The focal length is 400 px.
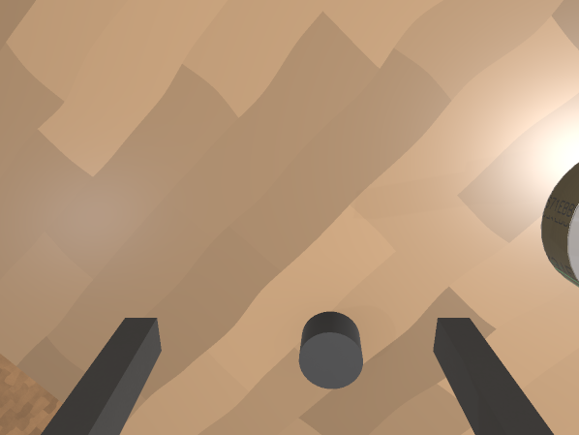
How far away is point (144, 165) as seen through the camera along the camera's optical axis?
24.0cm

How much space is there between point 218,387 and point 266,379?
3.5cm

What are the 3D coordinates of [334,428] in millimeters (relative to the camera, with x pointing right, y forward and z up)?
(31, 271, -145)

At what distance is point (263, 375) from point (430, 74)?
212 mm

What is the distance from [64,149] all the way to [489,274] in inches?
10.46

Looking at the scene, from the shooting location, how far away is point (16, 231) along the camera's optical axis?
259 mm

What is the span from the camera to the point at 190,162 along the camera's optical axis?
237mm

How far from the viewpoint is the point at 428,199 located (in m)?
0.229

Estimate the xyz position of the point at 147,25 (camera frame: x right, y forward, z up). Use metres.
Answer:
(-0.078, 0.222, 0.105)

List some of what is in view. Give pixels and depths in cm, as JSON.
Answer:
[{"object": "cap", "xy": [330, 351], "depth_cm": 22.8}]

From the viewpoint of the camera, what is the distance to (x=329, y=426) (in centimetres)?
27.1

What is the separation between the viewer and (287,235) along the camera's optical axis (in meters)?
0.242

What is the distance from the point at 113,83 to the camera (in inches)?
9.09

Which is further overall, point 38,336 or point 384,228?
point 38,336

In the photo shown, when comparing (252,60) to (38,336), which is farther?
(38,336)

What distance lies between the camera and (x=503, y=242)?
0.230 metres

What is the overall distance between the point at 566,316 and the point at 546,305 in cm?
1.4
